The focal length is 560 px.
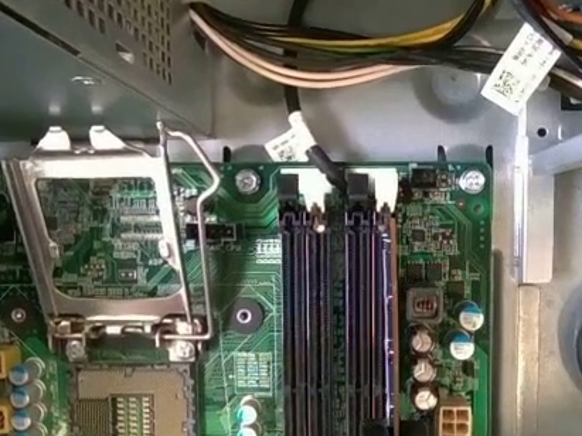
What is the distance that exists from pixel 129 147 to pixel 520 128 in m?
0.12

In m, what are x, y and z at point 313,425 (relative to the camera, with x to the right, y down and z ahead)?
(0.007, 0.067, 0.176)

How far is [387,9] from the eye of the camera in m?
0.19

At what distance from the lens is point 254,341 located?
184 millimetres

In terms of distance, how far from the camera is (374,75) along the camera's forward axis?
0.19 m

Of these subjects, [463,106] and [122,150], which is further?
[463,106]

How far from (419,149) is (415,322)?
0.06m

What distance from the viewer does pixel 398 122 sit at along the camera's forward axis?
190 mm

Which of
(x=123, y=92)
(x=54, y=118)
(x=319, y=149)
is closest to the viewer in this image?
(x=123, y=92)

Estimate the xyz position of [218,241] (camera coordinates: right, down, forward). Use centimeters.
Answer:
(-2.2, 0.8, 17.7)

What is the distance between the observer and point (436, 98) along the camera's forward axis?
0.19 m

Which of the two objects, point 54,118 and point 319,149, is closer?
point 54,118

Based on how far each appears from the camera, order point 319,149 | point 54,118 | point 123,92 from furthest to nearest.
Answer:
point 319,149 > point 54,118 > point 123,92

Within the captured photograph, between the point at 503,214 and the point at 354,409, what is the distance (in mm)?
82

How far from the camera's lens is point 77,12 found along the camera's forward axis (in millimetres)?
107

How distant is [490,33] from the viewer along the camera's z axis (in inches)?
7.06

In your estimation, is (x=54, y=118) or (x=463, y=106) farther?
(x=463, y=106)

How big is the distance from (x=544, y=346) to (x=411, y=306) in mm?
56

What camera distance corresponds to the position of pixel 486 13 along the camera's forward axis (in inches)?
6.69

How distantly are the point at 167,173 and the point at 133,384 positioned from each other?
0.07 meters

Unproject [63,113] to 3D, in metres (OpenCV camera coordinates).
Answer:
(-0.058, -0.026, 0.154)

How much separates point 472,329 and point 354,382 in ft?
0.13

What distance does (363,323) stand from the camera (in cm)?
16.7
